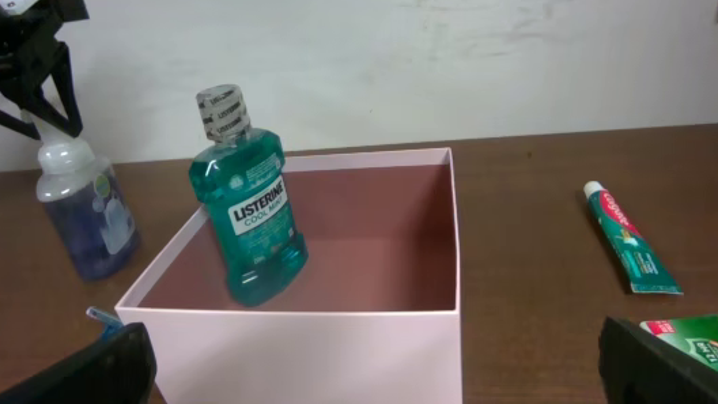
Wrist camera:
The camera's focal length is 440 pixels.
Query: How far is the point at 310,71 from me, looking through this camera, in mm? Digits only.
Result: 595
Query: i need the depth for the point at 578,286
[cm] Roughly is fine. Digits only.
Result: 34
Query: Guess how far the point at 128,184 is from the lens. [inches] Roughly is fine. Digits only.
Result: 25
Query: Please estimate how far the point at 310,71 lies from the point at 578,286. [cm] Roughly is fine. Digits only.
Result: 42
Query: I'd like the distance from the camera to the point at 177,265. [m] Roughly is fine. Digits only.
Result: 0.30
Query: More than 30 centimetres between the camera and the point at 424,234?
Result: yes
